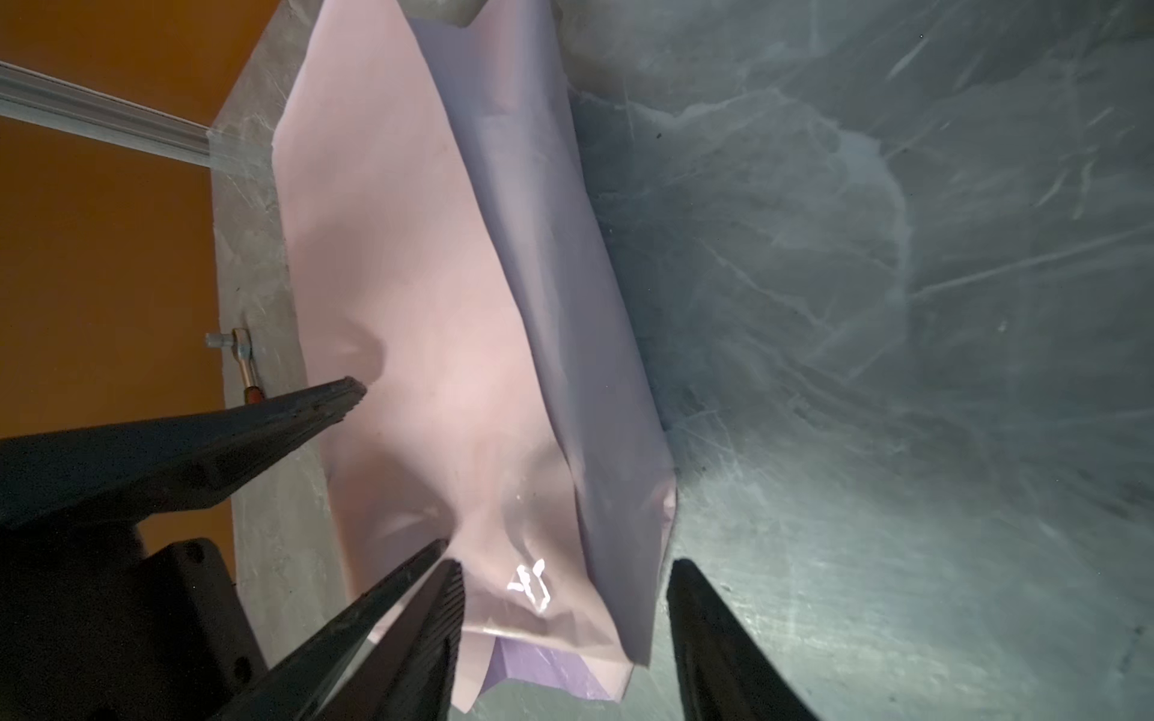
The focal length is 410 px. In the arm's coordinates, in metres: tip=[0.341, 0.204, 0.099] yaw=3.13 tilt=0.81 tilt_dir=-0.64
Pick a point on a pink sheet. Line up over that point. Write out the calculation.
Pink sheet: pixel (499, 446)
Going straight down, the gripper lands at: (578, 565)
Offset right in the picture ≈ -0.025 m
Offset up in the picture ≈ 0.025 m
Picture right, in the arm's axes = (cos(yaw), sin(yaw)) = (cos(3.13), sin(3.13)) = (-1.000, 0.012)
Picture up, in the arm's axes = (-sin(yaw), cos(yaw)) = (-0.012, -1.000)
Move = offset right × picture right + offset up × picture up = -0.025 × (-1.000, 0.012) + 0.025 × (-0.012, -1.000) = (0.025, -0.025) m
New position = tip + move = (0.341, 0.204) + (0.025, -0.025) = (0.366, 0.179) m
Distance to move = √(0.025² + (-0.025)²) = 0.035 m
Lined up before the move (within 0.02 m)? 0.035 ≥ 0.02, so no
